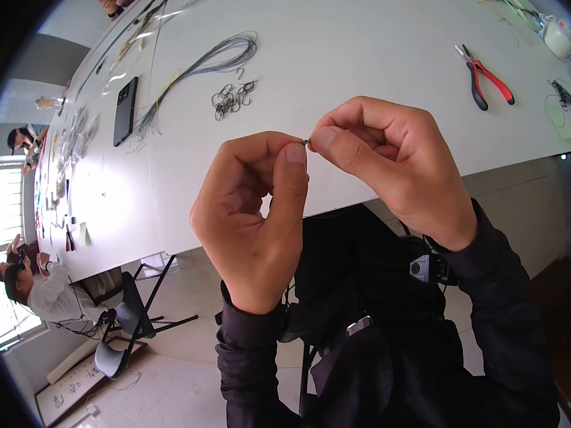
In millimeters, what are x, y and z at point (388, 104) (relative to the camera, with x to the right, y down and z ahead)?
(62, -70, 113)

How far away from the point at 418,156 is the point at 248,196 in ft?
0.379

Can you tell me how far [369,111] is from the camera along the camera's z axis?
0.119m

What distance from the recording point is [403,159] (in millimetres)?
119

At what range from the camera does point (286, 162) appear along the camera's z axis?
12.5cm

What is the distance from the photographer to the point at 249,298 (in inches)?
5.65

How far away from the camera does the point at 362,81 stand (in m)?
0.236

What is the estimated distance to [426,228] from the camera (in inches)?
4.69

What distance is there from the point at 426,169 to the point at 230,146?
0.113 meters

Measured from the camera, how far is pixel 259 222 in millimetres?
136

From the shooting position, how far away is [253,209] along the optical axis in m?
0.154

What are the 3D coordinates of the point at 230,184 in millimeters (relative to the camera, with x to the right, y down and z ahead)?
(-31, -17, 118)

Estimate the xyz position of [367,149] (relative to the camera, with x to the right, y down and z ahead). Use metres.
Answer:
(0.046, -0.037, 0.115)

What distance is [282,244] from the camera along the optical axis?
4.98 inches
